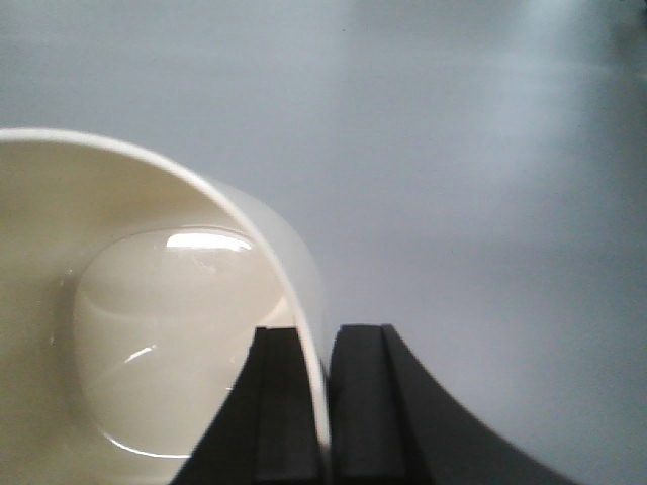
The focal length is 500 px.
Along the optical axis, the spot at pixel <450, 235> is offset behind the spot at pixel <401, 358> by 129.6 centimeters.
